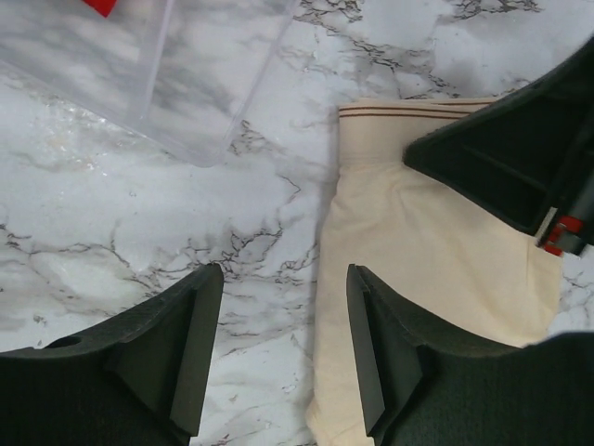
What's the z-distance of the spot at <81, 146> from the camera?
A: 187 millimetres
B: 122 millimetres
=> A: 187 millimetres
What's the z-distance of the spot at <478, 132> from the camera?
A: 115 millimetres
B: 177 millimetres
C: 48 millimetres
D: 74 millimetres
=> B: 177 millimetres
What's the z-distance of the spot at <212, 85> from the camera?
A: 377 millimetres
B: 1404 millimetres
C: 728 millimetres
D: 195 millimetres
=> D: 195 millimetres
What's the z-distance of the spot at <282, 392> from the camera?
A: 518 millimetres
B: 247 millimetres
=> B: 247 millimetres
What's the z-distance of the spot at <506, 256> from the camera?
A: 256 millimetres
B: 520 millimetres
=> A: 256 millimetres
